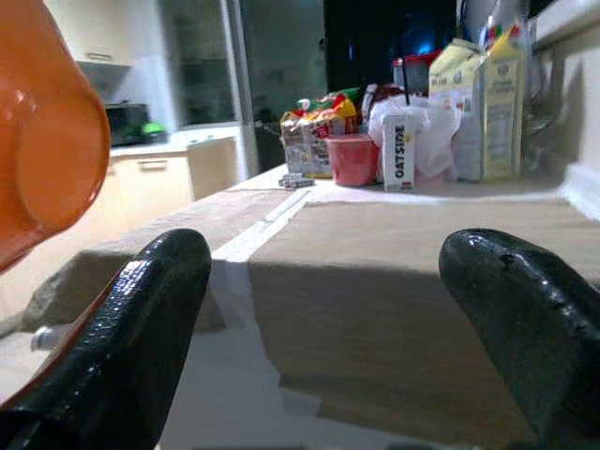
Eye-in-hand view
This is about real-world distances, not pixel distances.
the point at (320, 307) to the point at (69, 283) straight line: 12 in.
the point at (129, 355) camera distance: 2 in.
Euclidean distance the point at (502, 296) to the point at (461, 419): 13 in.
the point at (20, 179) range from camera: 8 in.
